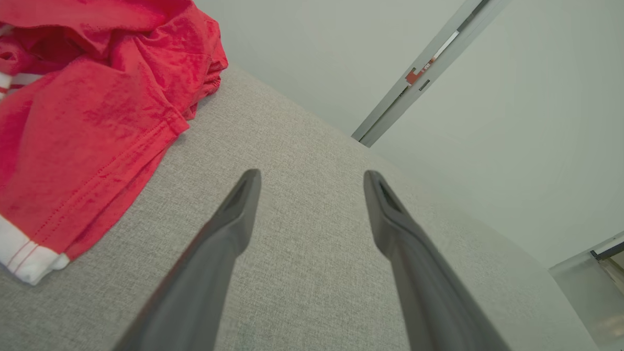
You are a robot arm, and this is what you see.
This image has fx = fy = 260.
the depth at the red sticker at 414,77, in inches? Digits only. 26.6
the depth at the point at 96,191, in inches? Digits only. 6.2
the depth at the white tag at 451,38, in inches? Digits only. 24.3
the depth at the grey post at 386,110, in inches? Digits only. 29.3
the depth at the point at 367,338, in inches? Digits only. 8.5
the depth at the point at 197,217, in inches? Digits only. 7.9
